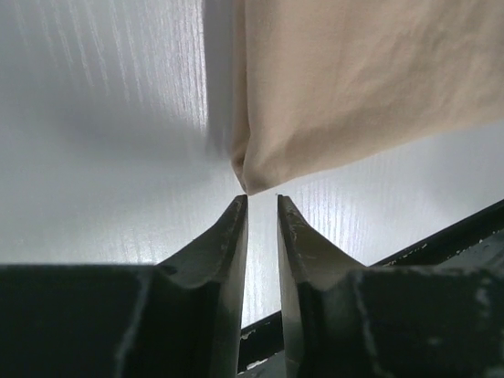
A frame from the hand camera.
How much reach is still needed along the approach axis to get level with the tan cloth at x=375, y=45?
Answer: around 0.064m
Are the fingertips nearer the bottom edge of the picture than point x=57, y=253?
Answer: no
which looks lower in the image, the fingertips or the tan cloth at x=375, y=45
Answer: the fingertips
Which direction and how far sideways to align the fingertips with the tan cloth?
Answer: 0.053m right
